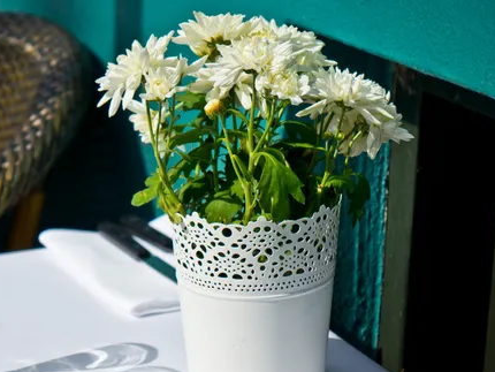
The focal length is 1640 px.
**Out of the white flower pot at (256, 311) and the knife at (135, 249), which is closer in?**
white flower pot

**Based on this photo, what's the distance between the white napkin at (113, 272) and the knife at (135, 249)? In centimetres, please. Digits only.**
5.2

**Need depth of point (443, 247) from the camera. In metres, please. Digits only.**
1.469

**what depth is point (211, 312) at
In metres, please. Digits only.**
1.188

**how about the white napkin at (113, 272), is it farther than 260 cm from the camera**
no

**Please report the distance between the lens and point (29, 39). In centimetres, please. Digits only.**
194.7

